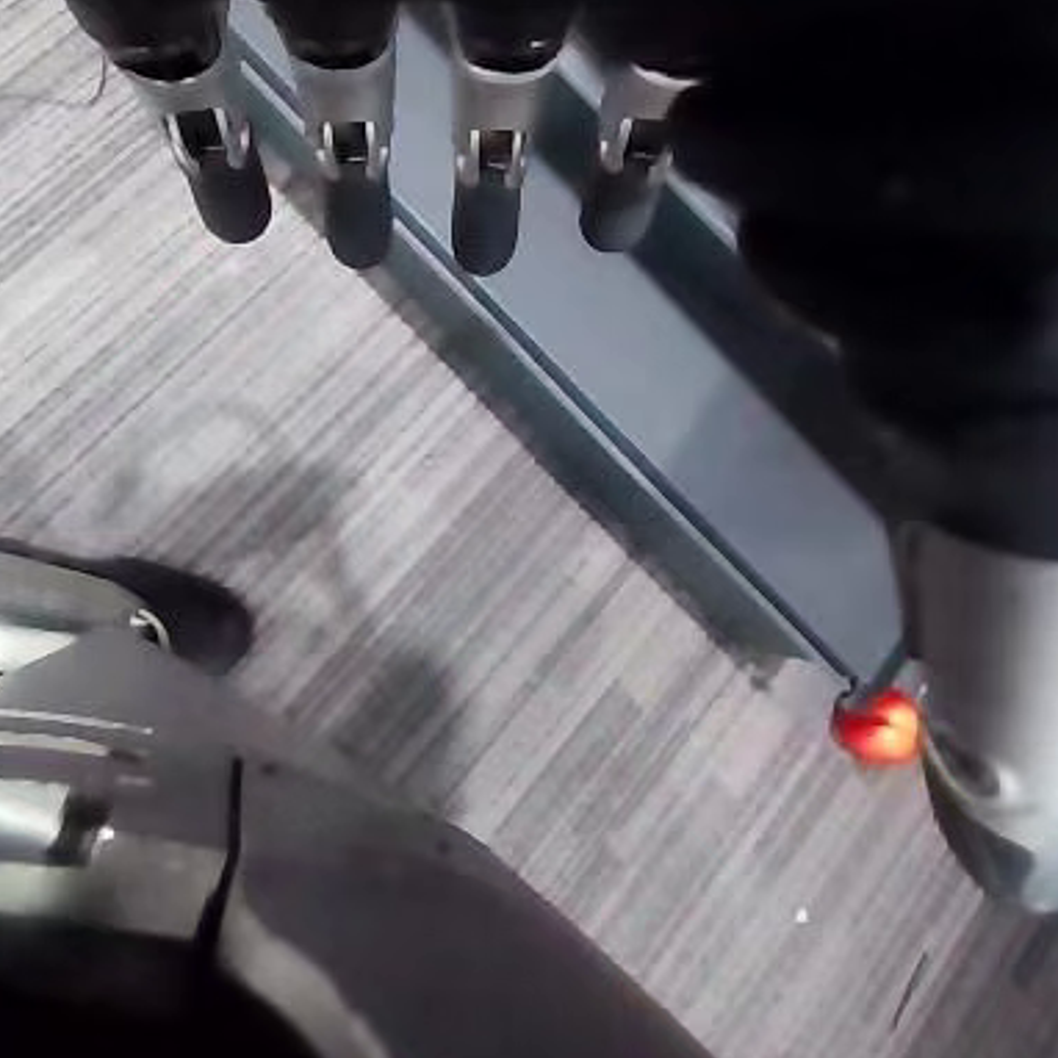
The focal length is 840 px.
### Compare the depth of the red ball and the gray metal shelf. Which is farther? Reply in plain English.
It's the red ball.

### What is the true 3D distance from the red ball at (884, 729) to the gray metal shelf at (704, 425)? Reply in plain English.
Best guess: 28.6 centimetres.

